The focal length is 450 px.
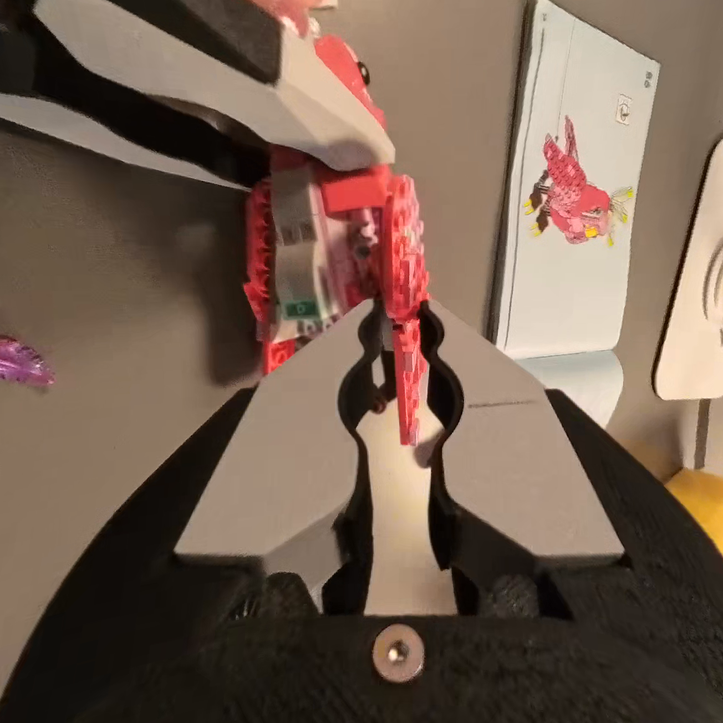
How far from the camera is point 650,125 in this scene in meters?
0.286

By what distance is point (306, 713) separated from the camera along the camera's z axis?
4.8cm

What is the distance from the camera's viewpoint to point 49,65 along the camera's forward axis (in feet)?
0.379

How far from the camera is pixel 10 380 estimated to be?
164 mm

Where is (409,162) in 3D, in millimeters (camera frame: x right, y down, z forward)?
(25, -97, 211)

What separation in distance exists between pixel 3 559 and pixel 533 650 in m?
0.198

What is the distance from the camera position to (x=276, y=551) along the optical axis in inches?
2.65

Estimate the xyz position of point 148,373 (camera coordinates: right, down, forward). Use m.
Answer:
(-0.081, 0.004, 0.183)

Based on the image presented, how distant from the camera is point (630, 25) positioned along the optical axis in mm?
254

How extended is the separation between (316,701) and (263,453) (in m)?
0.042

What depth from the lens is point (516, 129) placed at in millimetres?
232

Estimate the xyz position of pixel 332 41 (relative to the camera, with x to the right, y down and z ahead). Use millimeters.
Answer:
(-8, -104, 142)

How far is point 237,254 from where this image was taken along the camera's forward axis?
0.611ft

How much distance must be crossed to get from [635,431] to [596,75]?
0.284 meters

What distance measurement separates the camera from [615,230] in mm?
291

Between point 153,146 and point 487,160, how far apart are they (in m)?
0.166
